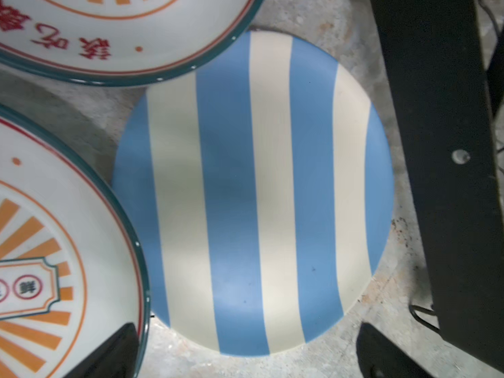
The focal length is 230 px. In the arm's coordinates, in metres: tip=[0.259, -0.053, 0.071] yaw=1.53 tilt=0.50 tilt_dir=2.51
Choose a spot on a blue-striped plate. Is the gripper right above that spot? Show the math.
Blue-striped plate: at (253, 190)
Where the gripper would land: (218, 278)
Error right in the picture ≈ 0.025 m
Error up in the picture ≈ 0.054 m
Picture right, in the arm's axes = (cos(yaw), sin(yaw)) = (cos(1.53), sin(1.53)) = (0.041, 0.999)
Picture up, in the arm's axes = (-sin(yaw), cos(yaw)) = (-0.999, 0.041)
Move = error right × picture right + error up × picture up = 0.025 × (0.041, 0.999) + 0.054 × (-0.999, 0.041) = (-0.053, 0.027) m
Goal = tip + move = (0.259, -0.053) + (-0.053, 0.027) = (0.206, -0.026) m
Distance to move = √((-0.053)² + 0.027²) = 0.059 m
Lined up (within 0.02 m)? 0.059 ≥ 0.02, so no
